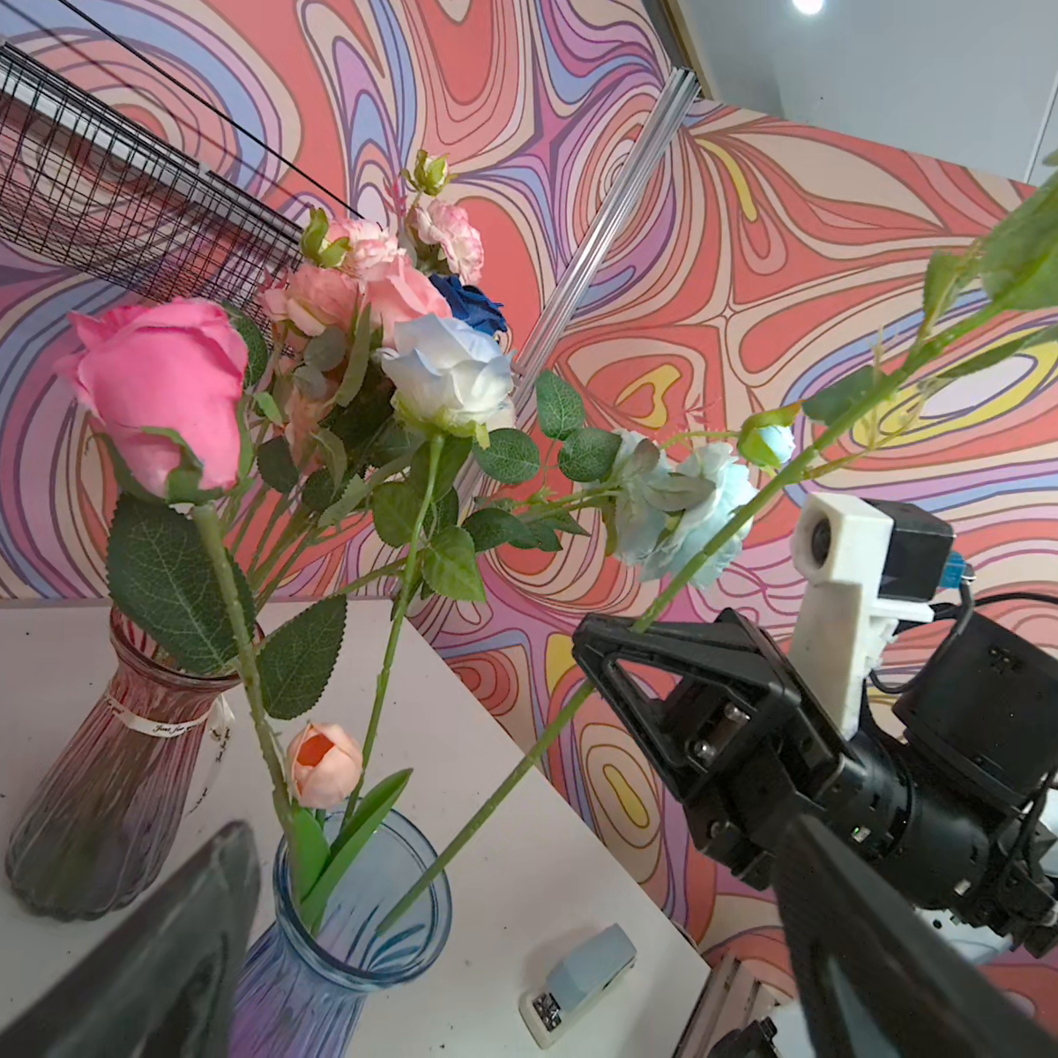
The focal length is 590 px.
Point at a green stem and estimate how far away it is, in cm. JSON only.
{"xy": [204, 516], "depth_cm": 19.8}
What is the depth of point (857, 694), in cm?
24.8
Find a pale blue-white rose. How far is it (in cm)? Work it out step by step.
Location: (445, 365)
Edge pixels: (390, 379), (512, 374)
Span in the image = sqrt((512 - 390)^2 + (379 - 374)^2) = 122 px
Actual span: about 6.5 cm
Distance from the camera = focal length * actual span / span in the image = 590 * 6.5 / 122 = 31.4 cm
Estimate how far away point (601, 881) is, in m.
0.76
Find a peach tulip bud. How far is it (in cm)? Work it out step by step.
Location: (322, 751)
Edge pixels: (325, 725), (325, 808)
Span in the image = 808 - 725 = 83 px
Actual span: about 3.5 cm
Distance from the camera = focal length * actual span / span in the image = 590 * 3.5 / 83 = 24.9 cm
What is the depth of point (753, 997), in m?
0.73
